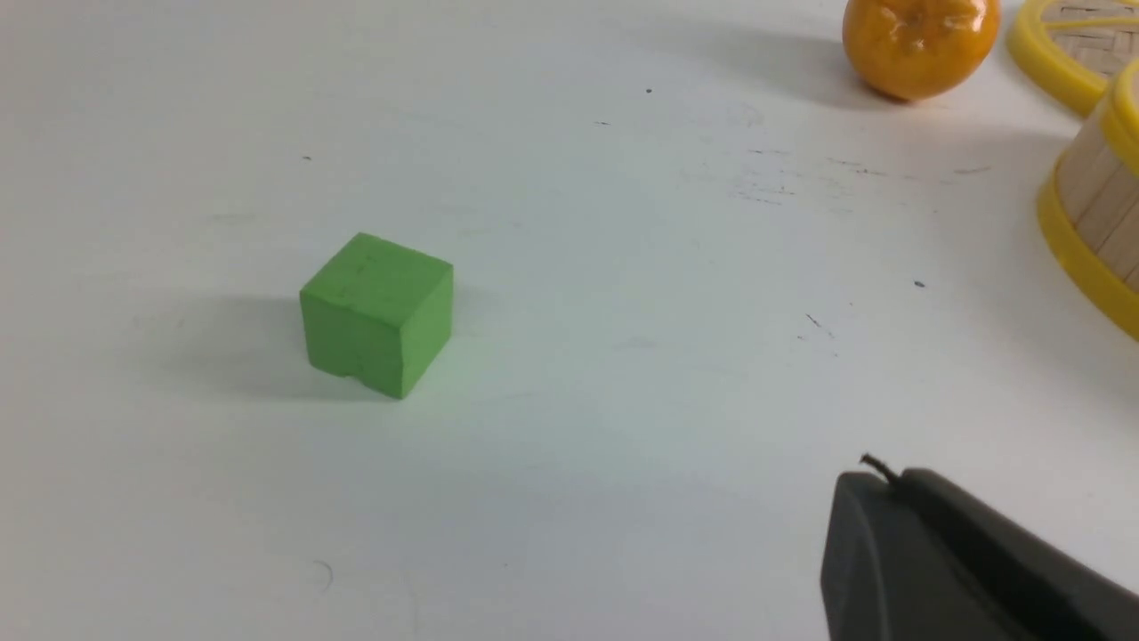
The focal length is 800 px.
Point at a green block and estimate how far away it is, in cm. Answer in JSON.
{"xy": [377, 295], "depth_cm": 23.6}
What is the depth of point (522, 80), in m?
0.416
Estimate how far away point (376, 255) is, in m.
0.249
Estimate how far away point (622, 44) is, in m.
0.464
